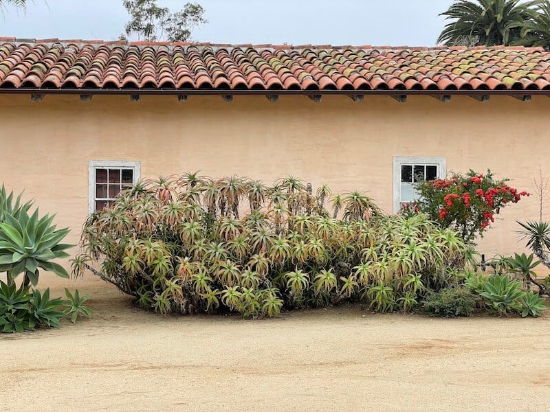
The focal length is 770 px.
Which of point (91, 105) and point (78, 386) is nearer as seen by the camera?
point (78, 386)

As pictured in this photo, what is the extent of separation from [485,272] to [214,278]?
16.9ft

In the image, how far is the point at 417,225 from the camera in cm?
1055

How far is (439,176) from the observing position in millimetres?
13250

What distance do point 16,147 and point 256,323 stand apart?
5.62 meters

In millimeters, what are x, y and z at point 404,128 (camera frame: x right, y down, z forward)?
(2247, -1341, 13281)

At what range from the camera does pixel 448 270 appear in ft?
34.1

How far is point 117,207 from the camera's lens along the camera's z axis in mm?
10336

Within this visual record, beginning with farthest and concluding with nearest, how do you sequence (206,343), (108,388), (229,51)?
(229,51), (206,343), (108,388)

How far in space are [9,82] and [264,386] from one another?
7653 mm

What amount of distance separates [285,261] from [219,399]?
4.05 m

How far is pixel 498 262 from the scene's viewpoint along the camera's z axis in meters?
11.2

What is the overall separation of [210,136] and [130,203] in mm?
3071

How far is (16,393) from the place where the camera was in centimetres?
634

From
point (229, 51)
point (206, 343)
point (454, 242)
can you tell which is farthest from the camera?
point (229, 51)

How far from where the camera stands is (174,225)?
10.1 meters

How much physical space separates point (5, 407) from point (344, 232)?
5.39 meters

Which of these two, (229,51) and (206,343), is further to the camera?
(229,51)

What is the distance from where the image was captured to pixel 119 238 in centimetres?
1016

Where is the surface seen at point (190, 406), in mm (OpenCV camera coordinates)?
(-659, 1561, 5945)

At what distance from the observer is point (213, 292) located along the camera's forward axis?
9.69 m

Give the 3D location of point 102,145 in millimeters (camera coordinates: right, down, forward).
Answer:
(-2887, -1005, 12789)
